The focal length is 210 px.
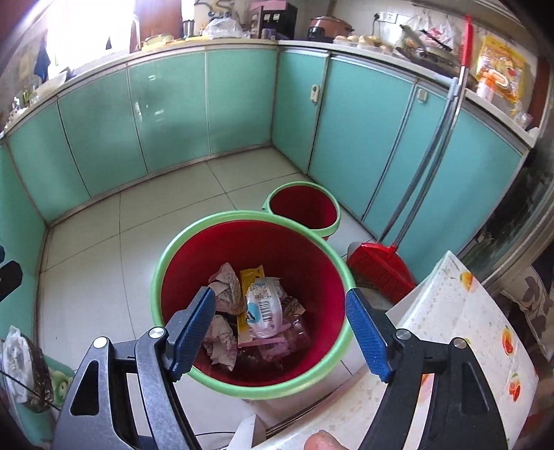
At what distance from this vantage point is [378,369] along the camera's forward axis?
6.4 cm

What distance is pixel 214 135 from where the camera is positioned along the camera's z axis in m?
1.153

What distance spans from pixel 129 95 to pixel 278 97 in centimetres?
85.8

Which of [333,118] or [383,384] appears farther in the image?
[333,118]

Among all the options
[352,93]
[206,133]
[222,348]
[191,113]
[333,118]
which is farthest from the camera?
[206,133]

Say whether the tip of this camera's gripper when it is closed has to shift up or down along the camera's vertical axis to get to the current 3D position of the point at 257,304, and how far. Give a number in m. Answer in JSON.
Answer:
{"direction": "down", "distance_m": 0.065}

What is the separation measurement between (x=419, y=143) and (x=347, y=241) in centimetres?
52.5

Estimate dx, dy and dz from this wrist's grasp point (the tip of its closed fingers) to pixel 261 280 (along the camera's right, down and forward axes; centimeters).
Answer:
(-2.7, 3.8, 20.7)

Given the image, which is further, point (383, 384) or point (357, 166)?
point (357, 166)

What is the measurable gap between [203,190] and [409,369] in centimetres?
114.8

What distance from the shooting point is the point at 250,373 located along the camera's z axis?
1.035ft

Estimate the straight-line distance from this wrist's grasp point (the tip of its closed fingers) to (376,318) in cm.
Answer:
6.4

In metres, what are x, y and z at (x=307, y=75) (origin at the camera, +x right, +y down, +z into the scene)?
(0.148, -0.783, 0.835)

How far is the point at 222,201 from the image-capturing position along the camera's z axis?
1035 mm

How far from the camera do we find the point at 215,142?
47.08 inches

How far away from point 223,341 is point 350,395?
210 mm

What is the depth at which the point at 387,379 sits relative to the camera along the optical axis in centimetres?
5.6

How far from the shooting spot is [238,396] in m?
0.158

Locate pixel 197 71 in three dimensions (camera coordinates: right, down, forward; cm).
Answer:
(-40.7, -83.2, 80.0)

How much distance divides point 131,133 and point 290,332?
46.02 inches

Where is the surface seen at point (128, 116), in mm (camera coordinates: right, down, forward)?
(-753, -594, 765)

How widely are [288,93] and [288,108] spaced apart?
93 millimetres

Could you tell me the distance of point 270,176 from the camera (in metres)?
1.199

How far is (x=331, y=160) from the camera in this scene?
981 mm

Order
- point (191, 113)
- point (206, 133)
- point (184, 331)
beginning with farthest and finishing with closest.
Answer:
point (206, 133) > point (191, 113) > point (184, 331)

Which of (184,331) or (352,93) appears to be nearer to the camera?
(184,331)

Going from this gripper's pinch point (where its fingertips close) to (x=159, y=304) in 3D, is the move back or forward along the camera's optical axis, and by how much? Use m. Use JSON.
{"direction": "forward", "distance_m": 0.080}
